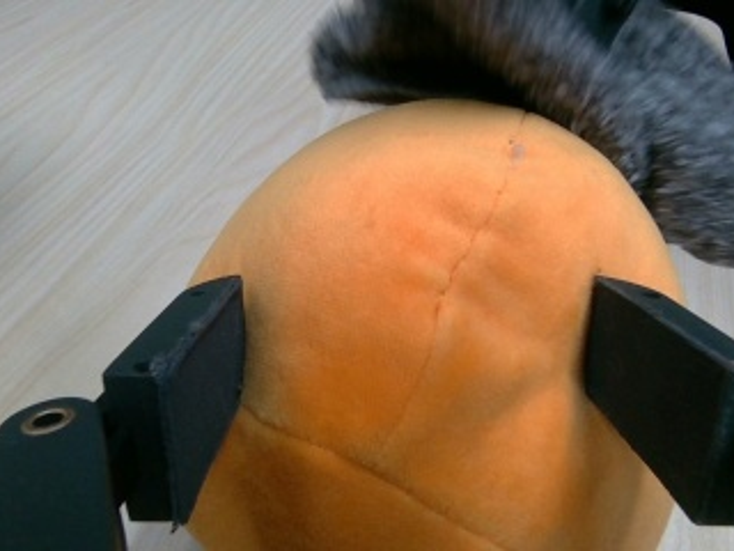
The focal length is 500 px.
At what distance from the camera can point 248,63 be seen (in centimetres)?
32.2

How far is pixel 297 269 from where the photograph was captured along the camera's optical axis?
0.305 feet

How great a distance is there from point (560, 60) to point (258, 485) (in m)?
0.111

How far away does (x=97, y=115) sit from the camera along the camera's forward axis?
284mm

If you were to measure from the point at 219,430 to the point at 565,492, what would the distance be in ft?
0.202

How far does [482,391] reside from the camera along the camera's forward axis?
87 millimetres

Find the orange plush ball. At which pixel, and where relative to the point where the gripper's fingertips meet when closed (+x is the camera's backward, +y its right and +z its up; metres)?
(436, 345), offset (0.026, 0.002, -0.005)

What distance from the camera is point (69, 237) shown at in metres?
0.223

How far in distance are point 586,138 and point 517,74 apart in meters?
0.025

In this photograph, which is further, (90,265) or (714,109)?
(90,265)

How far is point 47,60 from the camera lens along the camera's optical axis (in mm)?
325

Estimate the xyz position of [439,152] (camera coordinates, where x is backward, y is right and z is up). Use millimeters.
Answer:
(-96, 14, 24)

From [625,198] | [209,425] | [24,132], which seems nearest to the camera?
[209,425]

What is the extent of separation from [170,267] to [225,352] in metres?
0.140

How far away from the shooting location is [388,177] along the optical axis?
9.4 centimetres

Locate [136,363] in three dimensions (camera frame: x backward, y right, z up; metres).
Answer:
(-0.066, -0.030, -0.012)

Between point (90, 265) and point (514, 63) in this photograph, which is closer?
point (514, 63)

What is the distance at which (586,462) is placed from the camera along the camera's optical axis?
90 millimetres

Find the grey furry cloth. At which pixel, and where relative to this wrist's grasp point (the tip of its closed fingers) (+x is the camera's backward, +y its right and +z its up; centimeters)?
(620, 104), offset (-1.0, 5.3, 5.0)
